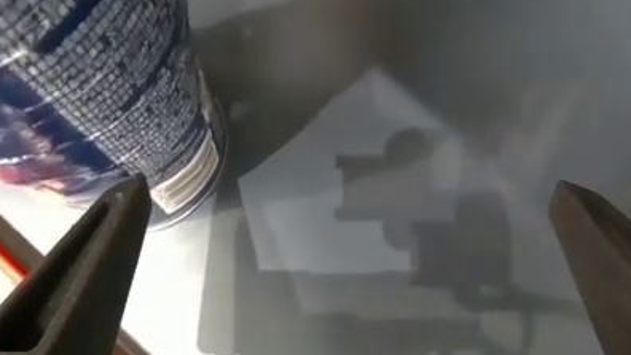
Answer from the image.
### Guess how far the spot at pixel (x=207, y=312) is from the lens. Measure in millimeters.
Depth: 200 millimetres.

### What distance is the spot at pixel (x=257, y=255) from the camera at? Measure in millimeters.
I'd say 205 millimetres.

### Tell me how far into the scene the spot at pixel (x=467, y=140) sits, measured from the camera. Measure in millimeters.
Maybe 224 millimetres.

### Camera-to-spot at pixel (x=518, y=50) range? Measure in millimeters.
Its depth is about 225 millimetres.

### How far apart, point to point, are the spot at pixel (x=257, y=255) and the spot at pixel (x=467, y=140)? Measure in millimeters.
They're about 101 millimetres apart.

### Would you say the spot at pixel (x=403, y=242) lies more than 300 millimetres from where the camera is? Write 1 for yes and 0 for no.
0

